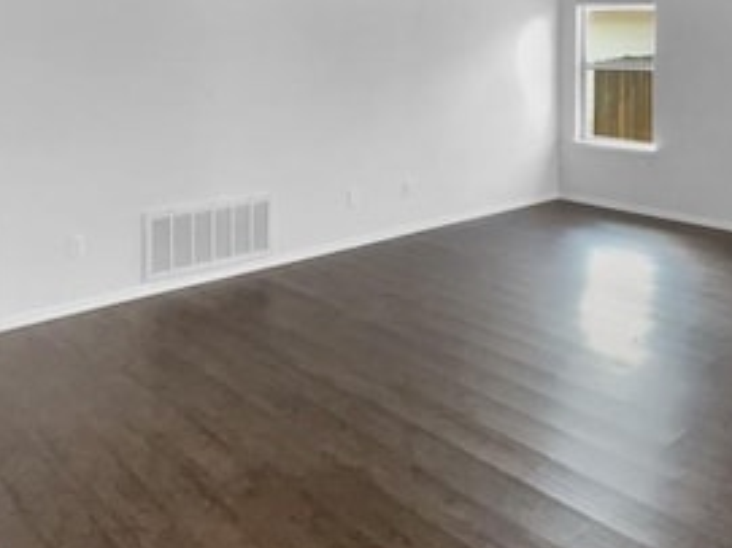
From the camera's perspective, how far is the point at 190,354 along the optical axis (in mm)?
4409

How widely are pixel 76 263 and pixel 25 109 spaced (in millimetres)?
878

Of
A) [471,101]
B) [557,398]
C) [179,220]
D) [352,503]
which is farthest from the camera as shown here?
[471,101]

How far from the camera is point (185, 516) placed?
2.94 metres

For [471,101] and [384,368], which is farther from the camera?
[471,101]

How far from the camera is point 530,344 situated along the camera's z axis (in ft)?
13.9

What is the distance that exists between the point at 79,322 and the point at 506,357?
2.35m

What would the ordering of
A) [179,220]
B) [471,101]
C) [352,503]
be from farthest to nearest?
1. [471,101]
2. [179,220]
3. [352,503]

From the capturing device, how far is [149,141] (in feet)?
17.5

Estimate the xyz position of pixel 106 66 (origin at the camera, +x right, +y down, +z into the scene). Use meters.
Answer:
(-1.41, -1.18, 5.07)

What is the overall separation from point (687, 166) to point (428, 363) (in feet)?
12.5

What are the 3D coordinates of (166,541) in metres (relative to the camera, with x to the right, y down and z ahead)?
(-0.56, 0.78, 2.81)

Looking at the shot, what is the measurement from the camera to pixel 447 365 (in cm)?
405

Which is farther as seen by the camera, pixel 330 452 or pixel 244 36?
pixel 244 36

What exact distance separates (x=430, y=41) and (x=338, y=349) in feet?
10.6

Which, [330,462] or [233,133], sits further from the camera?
[233,133]

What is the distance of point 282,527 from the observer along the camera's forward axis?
283cm

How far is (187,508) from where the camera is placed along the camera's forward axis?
299 centimetres

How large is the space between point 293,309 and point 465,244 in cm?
178

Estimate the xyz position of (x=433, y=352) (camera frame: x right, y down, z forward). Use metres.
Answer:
(0.35, 0.37, 4.24)

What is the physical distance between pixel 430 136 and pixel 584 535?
460 cm

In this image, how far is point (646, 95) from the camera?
23.3 feet

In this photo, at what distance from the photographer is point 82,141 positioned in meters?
5.07
